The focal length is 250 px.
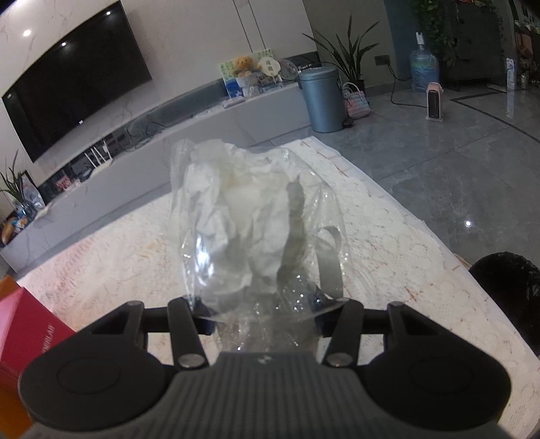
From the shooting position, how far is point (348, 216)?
0.947ft

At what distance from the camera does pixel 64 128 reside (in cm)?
123.8

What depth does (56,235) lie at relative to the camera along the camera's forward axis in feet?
4.973

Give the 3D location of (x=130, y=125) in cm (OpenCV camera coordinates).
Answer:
(-98.5, -72.7, 150.3)

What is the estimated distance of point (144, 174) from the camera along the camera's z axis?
4.951 ft

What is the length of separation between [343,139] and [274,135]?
1.576 feet

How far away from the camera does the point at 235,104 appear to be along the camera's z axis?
57.09 inches

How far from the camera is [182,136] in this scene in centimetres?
144.3

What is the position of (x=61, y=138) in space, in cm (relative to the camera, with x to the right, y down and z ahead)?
(-150.3, -64.4, 128.4)

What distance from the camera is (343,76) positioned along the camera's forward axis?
1.500m

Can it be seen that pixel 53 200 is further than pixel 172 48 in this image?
Yes

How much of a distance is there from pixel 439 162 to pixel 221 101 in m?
1.421

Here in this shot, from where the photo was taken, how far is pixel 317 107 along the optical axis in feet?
4.496

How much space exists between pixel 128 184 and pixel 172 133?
46.5 cm

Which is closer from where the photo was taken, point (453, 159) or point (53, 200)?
point (453, 159)

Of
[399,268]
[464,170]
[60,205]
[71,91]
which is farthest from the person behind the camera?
[60,205]

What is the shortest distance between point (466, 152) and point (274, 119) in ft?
3.826

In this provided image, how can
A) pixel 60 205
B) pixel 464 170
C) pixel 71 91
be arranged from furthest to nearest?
1. pixel 60 205
2. pixel 71 91
3. pixel 464 170

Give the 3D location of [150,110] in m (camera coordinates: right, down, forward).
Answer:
(-0.825, -0.819, 1.488)

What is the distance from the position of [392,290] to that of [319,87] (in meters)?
1.387

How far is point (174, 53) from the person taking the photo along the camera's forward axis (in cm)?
129.4

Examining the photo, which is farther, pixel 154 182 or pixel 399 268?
pixel 154 182

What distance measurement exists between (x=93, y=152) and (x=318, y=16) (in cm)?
192.7
